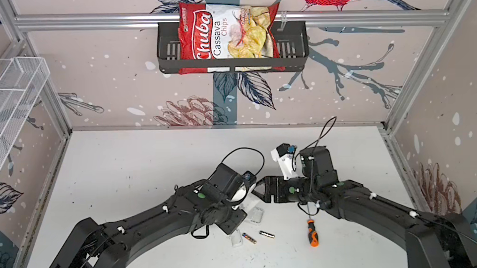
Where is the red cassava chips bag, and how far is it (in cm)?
(207, 30), 88.5 cm
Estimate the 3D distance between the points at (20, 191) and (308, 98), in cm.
97.5
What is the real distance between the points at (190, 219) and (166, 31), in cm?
57.4
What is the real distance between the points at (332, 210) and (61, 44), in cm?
88.4
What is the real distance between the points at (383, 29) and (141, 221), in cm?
91.3
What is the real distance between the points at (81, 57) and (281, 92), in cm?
66.6
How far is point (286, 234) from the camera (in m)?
0.962
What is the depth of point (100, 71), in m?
1.099
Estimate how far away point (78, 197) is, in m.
1.064
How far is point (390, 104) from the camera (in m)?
1.214
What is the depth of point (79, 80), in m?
1.125
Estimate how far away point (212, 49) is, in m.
0.887
